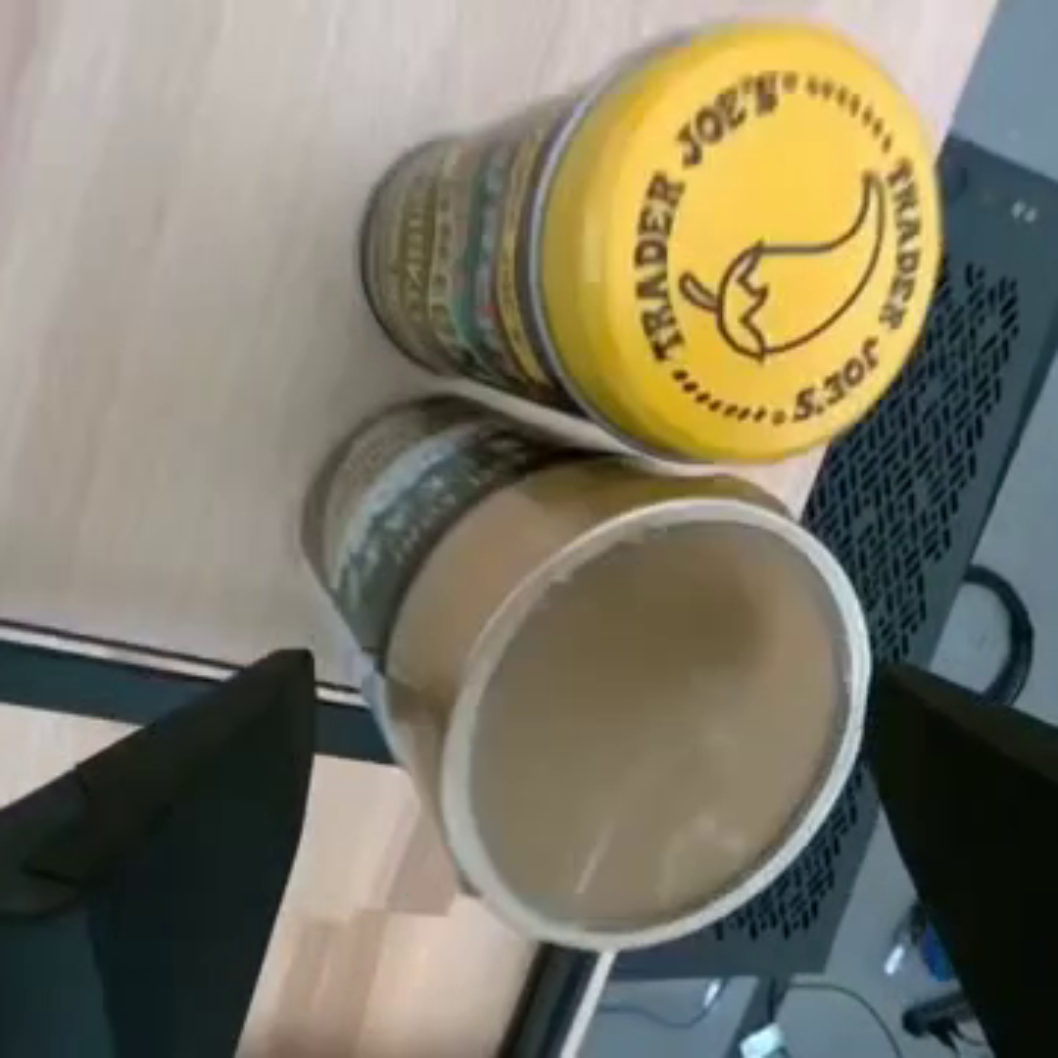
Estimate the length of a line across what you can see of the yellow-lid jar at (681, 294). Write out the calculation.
Actual span: about 4.5 cm
Endpoints: (589, 84), (756, 463)
Span in pixels = sqrt((756 - 589)^2 + (463 - 84)^2) = 414 px
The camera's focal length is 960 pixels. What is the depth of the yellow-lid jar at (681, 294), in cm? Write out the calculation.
Distance = focal length * actual span / span in pixels = 960 * 4.5 / 414 = 10.4 cm
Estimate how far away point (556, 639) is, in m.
0.11
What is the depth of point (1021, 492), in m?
1.47
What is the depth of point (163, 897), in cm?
6.9
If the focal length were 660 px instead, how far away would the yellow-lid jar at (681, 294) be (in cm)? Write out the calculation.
Distance = focal length * actual span / span in pixels = 660 * 4.5 / 414 = 7.2 cm
